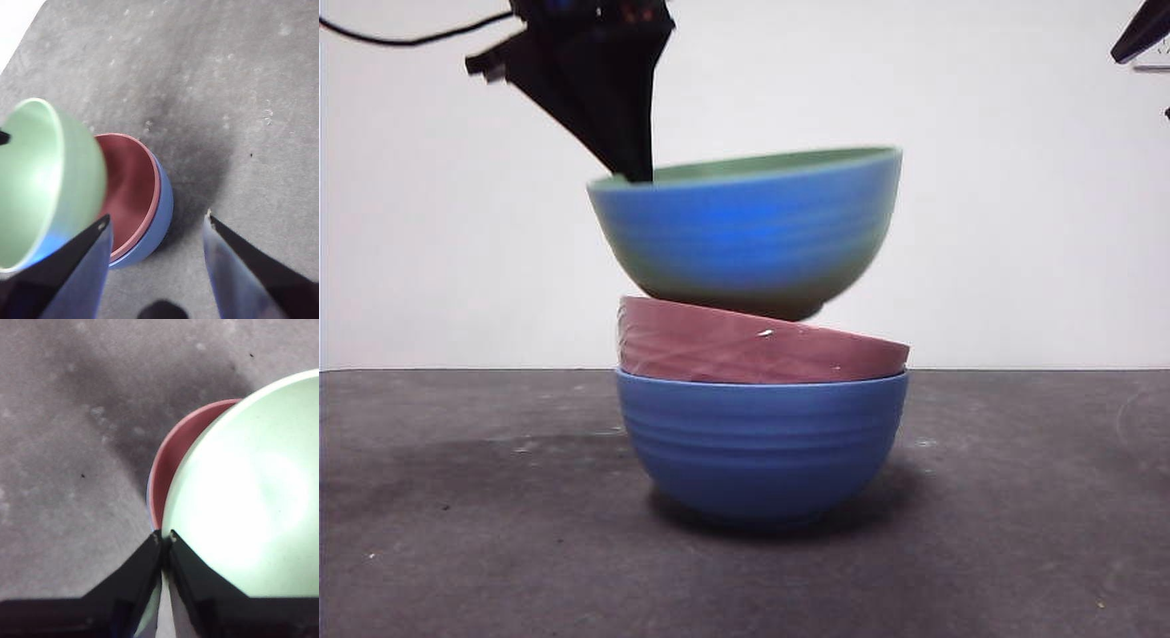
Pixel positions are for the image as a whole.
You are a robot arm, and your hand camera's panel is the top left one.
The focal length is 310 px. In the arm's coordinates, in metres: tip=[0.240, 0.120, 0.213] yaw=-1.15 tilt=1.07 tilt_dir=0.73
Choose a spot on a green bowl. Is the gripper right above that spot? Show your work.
Green bowl: pixel (37, 181)
Going straight down, the gripper lands at: (264, 307)
Error right in the image ≈ -0.191 m
Error up in the image ≈ 0.121 m
Image right, in the arm's axes = (cos(yaw), sin(yaw)) = (cos(-1.15), sin(-1.15)) = (0.408, -0.913)
Image up, in the arm's axes = (-sin(yaw), cos(yaw)) = (0.913, 0.408)
Move = error right × image right + error up × image up = -0.191 × (0.408, -0.913) + 0.121 × (0.913, 0.408) = (0.033, 0.224) m
New position = tip + move = (0.240, 0.120) + (0.033, 0.224) = (0.273, 0.344) m
Distance to move = √(0.033² + 0.224²) = 0.226 m
Lined up (within 0.02 m)? 0.226 ≥ 0.02, so no
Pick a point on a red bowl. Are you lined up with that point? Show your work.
Red bowl: pixel (131, 183)
Going straight down, the gripper lands at: (264, 307)
Error right in the image ≈ -0.132 m
Error up in the image ≈ 0.152 m
Image right, in the arm's axes = (cos(yaw), sin(yaw)) = (cos(-1.15), sin(-1.15)) = (0.408, -0.913)
Image up, in the arm's axes = (-sin(yaw), cos(yaw)) = (0.913, 0.408)
Move = error right × image right + error up × image up = -0.132 × (0.408, -0.913) + 0.152 × (0.913, 0.408) = (0.085, 0.183) m
New position = tip + move = (0.240, 0.120) + (0.085, 0.183) = (0.325, 0.303) m
Distance to move = √(0.085² + 0.183²) = 0.202 m
Lined up (within 0.02 m)? 0.202 ≥ 0.02, so no
